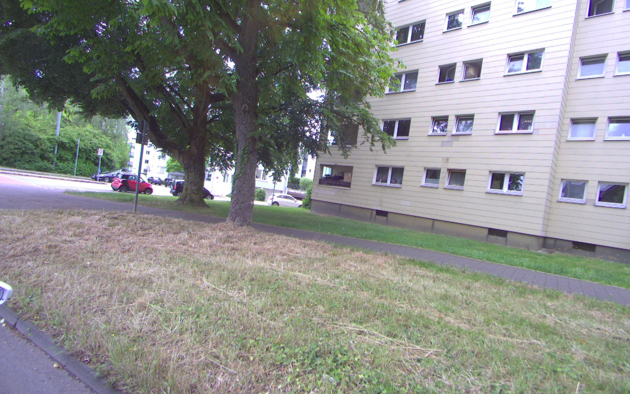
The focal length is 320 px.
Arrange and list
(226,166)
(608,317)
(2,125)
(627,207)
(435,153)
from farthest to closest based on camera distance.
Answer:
(2,125)
(226,166)
(435,153)
(627,207)
(608,317)

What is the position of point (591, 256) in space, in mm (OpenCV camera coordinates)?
(11589, 2053, 13649)

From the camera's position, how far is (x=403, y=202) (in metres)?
17.9

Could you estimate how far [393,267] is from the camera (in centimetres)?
620

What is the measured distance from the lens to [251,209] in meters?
7.99

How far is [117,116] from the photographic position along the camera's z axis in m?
16.2

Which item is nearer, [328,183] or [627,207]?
[627,207]

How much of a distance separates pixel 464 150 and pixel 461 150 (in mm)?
109

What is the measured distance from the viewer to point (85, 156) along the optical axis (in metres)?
39.0

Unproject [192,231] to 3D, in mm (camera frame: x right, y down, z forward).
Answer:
(-2656, 528, 6908)

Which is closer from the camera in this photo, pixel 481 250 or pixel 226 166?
pixel 481 250

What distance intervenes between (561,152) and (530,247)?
4.47 meters

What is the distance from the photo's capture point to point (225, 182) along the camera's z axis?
48.1 m

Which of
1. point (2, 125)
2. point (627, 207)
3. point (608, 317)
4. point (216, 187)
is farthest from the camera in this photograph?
point (216, 187)

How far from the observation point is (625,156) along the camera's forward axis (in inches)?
518

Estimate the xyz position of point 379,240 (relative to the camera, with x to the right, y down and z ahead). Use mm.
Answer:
(2167, 1137, 11050)

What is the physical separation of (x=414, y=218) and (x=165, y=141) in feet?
42.6

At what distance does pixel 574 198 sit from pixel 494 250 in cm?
621

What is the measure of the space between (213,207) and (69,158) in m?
31.4

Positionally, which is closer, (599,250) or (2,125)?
(599,250)

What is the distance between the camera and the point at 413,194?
17.6 m

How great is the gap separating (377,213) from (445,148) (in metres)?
5.14

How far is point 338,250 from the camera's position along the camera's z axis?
291 inches
